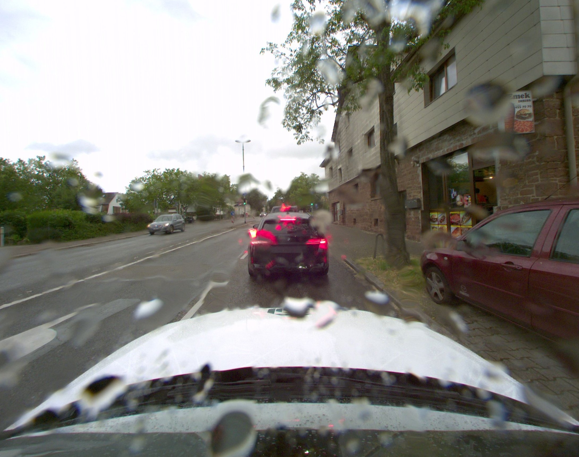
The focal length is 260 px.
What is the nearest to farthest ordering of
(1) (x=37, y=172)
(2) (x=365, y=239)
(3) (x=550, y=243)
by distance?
(3) (x=550, y=243), (2) (x=365, y=239), (1) (x=37, y=172)

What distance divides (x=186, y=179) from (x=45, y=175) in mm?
27606

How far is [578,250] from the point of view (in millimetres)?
2361

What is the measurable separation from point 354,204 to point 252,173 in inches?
665

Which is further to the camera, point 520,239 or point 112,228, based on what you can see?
point 112,228

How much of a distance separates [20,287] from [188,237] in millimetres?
10380

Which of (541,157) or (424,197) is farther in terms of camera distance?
(424,197)

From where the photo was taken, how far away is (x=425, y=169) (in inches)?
381

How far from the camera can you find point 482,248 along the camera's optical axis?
3142 mm

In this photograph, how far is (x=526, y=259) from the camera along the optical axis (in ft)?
8.26

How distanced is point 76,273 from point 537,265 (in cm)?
907

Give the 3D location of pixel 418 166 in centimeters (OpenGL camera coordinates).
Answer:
(499, 239, -991)

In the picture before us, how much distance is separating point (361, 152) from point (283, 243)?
39.6ft

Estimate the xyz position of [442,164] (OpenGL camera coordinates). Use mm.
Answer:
(5227, 2164, -8736)

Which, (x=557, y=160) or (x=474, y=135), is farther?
(x=474, y=135)

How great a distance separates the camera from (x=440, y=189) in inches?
355

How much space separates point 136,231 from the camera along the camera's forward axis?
2471 centimetres

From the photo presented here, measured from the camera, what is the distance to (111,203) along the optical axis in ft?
206

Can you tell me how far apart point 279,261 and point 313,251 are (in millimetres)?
756

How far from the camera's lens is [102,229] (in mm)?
20243

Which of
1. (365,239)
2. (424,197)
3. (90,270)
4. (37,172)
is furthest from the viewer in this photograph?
(37,172)

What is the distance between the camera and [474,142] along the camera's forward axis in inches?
279

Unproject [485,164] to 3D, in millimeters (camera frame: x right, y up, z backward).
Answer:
(5341, 1732, -7013)
